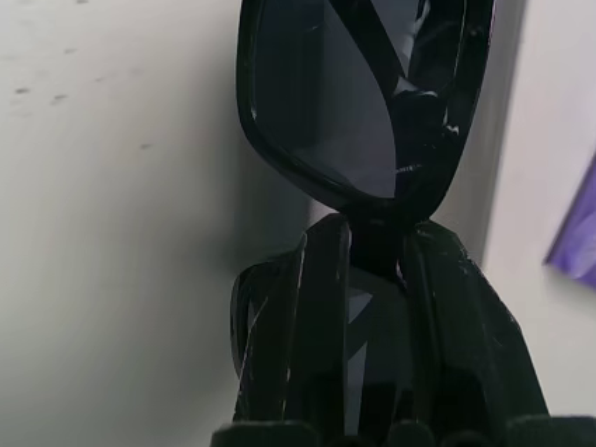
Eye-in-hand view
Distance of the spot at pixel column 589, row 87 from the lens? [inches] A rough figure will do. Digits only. 10
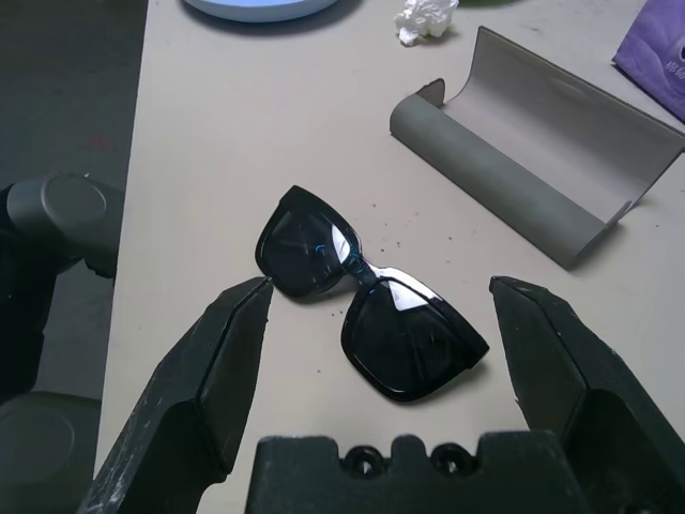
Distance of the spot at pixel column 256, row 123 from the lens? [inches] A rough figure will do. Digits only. 12
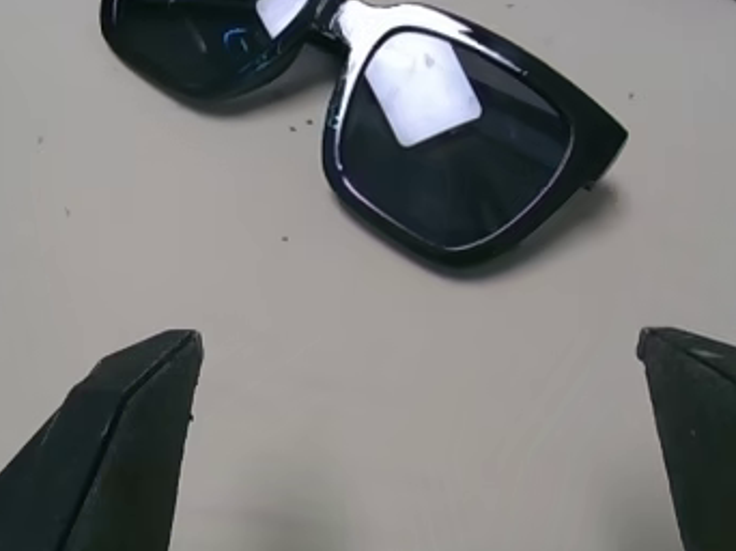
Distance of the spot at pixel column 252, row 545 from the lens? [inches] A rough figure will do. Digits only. 6
